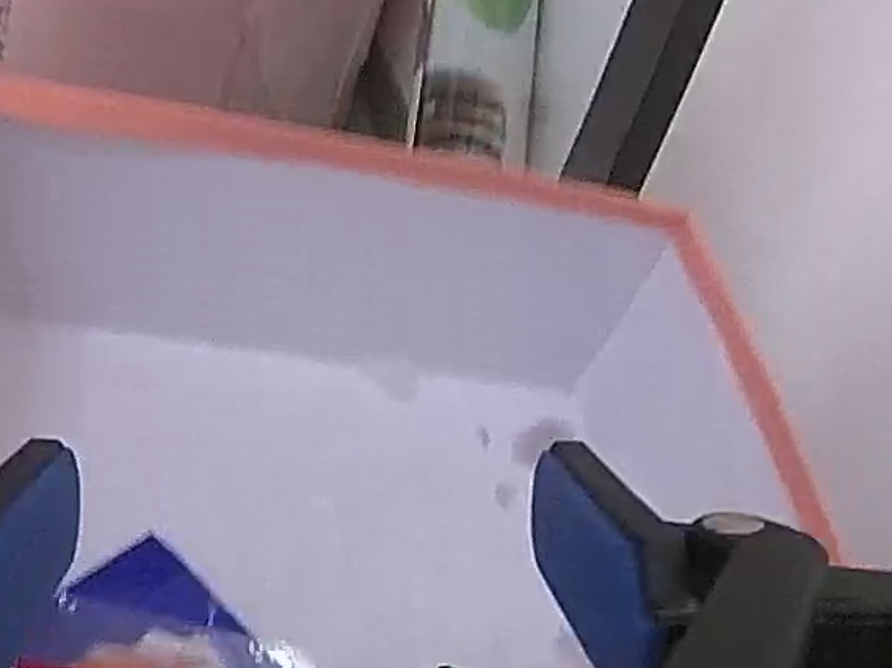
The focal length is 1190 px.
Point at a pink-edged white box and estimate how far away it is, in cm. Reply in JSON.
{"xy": [306, 358], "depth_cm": 50.2}
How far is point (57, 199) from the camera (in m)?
0.425
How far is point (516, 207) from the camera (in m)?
0.466
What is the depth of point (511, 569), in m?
0.458
